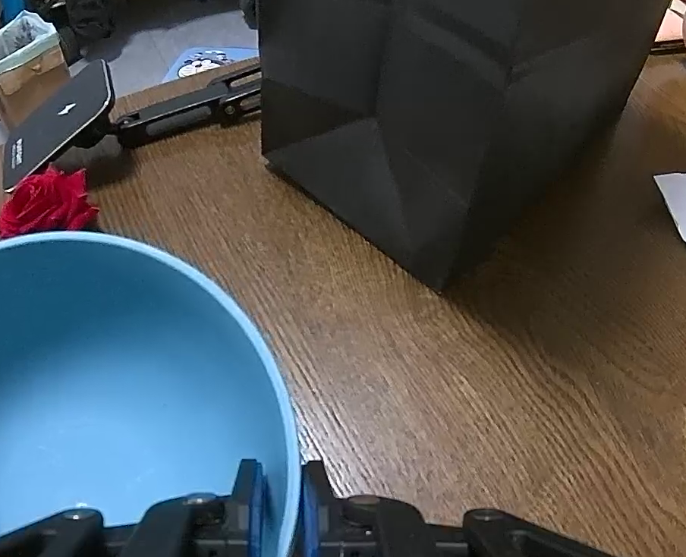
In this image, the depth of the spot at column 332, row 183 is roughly 11.4 inches.
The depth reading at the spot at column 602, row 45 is 9.2 inches.
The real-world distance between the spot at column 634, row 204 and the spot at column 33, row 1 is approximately 75.3 inches.
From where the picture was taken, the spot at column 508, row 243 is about 11.8 inches away.
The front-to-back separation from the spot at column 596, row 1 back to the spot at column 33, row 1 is 52.4 inches.
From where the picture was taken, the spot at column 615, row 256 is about 11.8 inches away.
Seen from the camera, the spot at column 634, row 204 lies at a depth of 12.8 inches.
